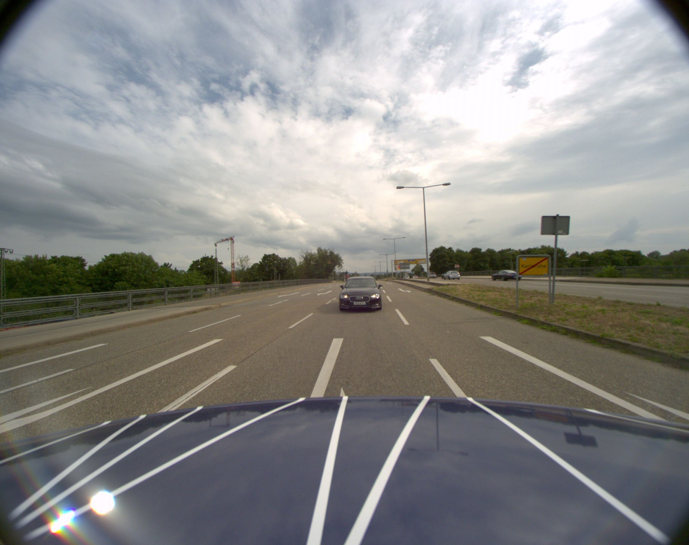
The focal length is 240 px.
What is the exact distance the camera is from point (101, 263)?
63.9 meters

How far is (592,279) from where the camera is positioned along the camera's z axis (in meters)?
21.8

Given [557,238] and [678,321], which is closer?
[678,321]

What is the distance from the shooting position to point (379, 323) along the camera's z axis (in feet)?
25.8

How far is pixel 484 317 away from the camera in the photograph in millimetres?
8334

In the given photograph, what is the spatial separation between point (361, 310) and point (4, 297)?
286 feet

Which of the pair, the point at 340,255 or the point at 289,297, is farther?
the point at 340,255

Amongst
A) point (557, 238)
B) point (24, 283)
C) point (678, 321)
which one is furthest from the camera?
point (24, 283)

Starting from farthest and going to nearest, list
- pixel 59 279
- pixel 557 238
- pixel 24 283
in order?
pixel 59 279
pixel 24 283
pixel 557 238

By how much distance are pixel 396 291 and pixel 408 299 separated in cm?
622

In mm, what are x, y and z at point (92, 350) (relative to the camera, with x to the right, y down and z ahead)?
(-6776, 2015, 6466)

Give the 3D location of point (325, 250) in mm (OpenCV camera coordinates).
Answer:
(-5794, -6903, 68559)

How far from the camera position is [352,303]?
945cm

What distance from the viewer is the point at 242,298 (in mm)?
18694

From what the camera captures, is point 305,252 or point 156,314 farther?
point 305,252

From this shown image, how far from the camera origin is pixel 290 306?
43.2 feet

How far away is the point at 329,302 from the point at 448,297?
6.67 meters

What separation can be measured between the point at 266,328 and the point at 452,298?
9399 millimetres

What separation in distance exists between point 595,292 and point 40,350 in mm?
22036

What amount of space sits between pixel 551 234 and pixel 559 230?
240 millimetres

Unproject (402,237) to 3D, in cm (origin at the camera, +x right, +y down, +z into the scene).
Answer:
(1409, -943, 6062)

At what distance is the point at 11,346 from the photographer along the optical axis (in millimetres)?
6686

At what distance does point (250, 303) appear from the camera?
1649 cm
